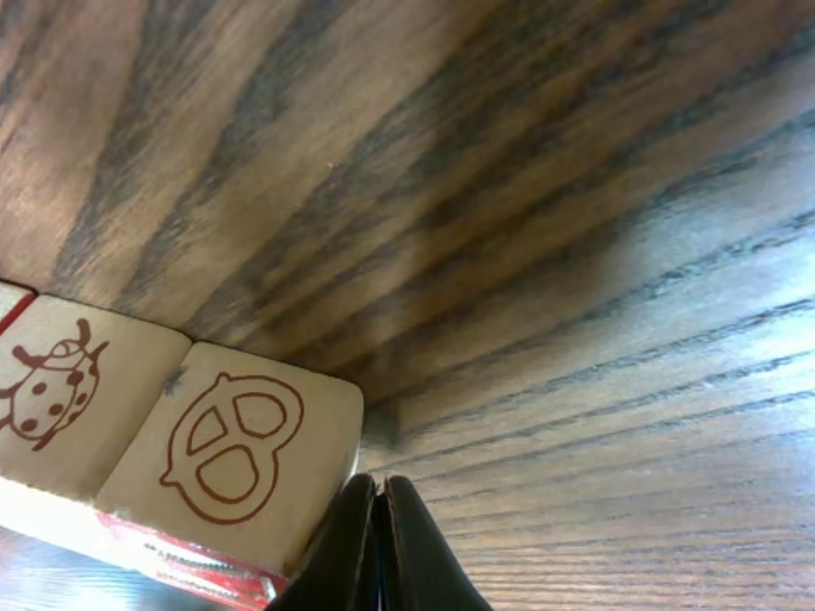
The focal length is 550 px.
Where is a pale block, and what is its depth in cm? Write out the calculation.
Position in the image: (236, 465)
Opposite edges: (148, 420), (338, 488)
Size in pixels = √((338 - 148)² + (488 - 420)²) = 202 px
Real size ≈ 3.0 cm
Distance from the camera = focal length × real size / size in pixels = 550 × 3.0 / 202 = 8.2 cm
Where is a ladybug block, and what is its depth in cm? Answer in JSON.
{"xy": [51, 396], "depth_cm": 8.4}
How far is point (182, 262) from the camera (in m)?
0.08
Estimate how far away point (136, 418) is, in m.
0.08
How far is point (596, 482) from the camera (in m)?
0.09
